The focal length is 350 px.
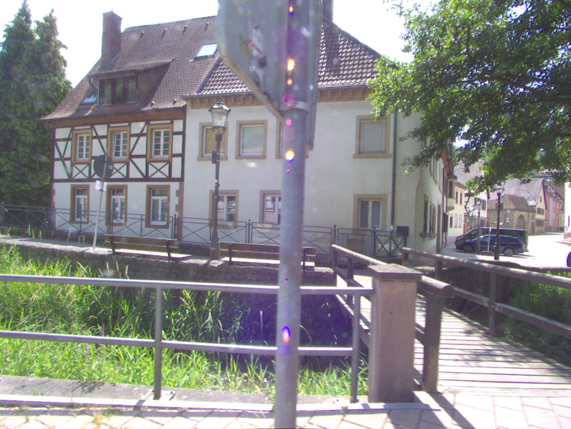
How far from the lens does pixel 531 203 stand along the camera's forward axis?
71.1 metres

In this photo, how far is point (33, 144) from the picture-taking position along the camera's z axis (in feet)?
64.8

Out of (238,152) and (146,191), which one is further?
(146,191)

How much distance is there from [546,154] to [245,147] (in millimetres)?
11520

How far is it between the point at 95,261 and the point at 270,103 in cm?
797

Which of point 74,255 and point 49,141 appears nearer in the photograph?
point 74,255

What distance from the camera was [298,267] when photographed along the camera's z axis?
24.7 feet

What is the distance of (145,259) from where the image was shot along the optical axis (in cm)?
776

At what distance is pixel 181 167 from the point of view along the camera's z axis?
15835 millimetres

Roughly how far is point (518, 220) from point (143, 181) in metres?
71.4

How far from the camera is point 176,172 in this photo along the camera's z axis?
15.9 meters

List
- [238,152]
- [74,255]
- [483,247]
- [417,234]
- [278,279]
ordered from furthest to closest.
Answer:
[483,247], [238,152], [417,234], [74,255], [278,279]

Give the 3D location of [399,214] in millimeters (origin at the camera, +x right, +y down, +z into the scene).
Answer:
(4318, -4, 13236)

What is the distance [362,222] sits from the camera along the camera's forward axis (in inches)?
544

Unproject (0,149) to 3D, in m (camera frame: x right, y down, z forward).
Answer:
(-16.28, -3.54, 20.02)

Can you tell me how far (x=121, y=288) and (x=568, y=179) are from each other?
49.3ft

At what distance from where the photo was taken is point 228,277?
7348 millimetres

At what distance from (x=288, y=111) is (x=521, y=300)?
10.5 meters

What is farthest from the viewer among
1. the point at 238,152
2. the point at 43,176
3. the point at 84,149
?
the point at 43,176

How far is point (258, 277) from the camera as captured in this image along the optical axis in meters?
7.31

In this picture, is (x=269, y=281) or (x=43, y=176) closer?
(x=269, y=281)

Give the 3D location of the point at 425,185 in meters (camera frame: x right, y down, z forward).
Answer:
(5.66, -1.11, 14.23)

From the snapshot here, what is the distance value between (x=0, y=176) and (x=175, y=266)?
18.9 meters
